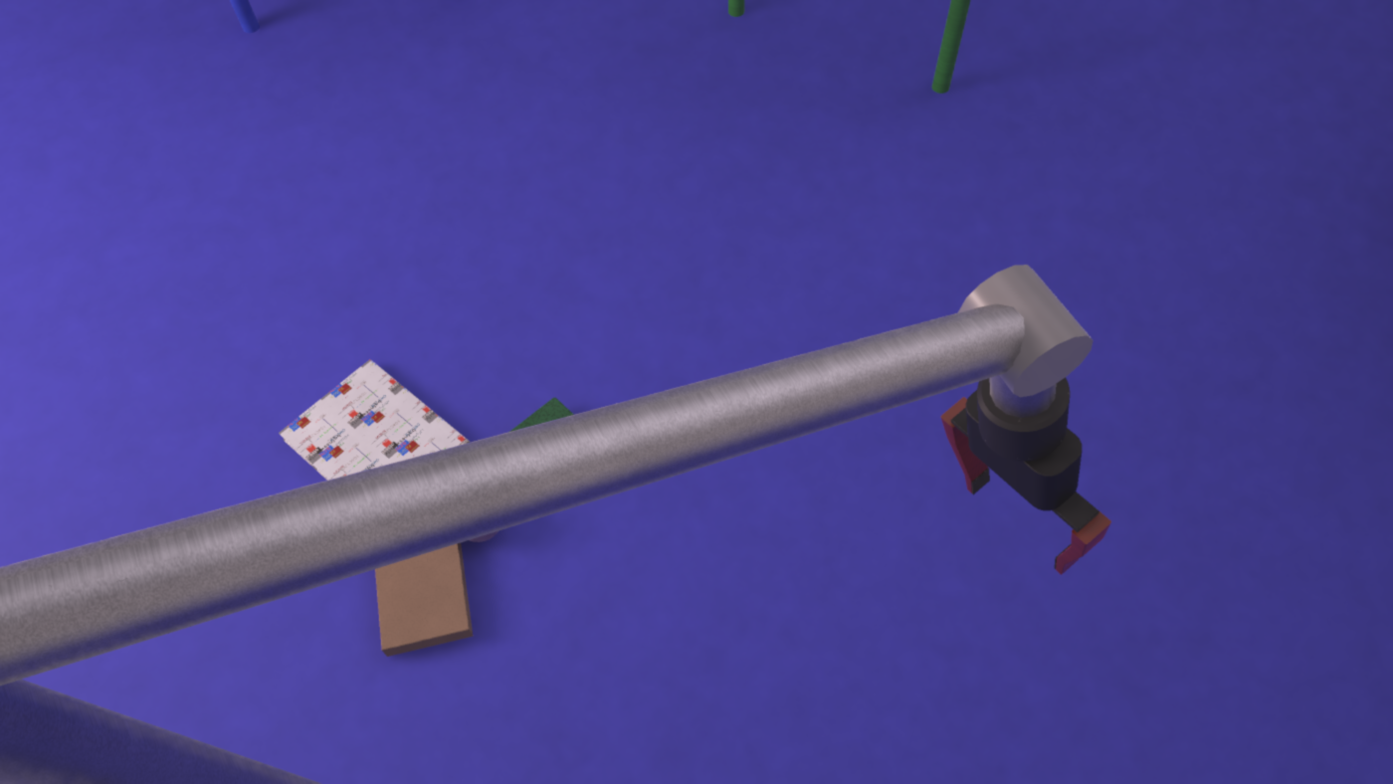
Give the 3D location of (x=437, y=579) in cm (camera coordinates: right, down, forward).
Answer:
(-29.8, 21.6, 117.9)

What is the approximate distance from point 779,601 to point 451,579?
37.9cm

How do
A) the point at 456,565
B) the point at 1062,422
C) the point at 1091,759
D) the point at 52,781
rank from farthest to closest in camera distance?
the point at 456,565 → the point at 1091,759 → the point at 1062,422 → the point at 52,781

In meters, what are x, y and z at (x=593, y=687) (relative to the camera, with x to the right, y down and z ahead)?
(-0.114, 0.327, 1.132)

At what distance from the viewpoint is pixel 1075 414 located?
1.313 metres

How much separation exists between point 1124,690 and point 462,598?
2.435 feet

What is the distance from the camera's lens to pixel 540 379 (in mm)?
1355

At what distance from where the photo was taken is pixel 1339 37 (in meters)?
1.700

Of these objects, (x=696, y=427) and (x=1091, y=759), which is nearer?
(x=696, y=427)

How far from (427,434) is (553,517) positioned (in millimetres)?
199

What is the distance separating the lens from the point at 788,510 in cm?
124.5

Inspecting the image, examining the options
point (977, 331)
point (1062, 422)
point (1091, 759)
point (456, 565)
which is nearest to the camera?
point (977, 331)

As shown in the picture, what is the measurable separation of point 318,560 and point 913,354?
307 millimetres

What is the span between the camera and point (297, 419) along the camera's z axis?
51.48 inches

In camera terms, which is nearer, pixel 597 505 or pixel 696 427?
pixel 696 427

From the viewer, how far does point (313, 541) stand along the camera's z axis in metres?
0.394

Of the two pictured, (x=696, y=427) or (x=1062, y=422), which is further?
(x=1062, y=422)

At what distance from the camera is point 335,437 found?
1292 mm

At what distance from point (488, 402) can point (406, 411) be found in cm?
10.3

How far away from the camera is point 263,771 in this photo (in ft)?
1.865

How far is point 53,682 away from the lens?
3.757 feet

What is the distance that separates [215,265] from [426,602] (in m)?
0.647

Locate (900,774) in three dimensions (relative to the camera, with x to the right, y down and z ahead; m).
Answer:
(0.215, 0.402, 1.077)
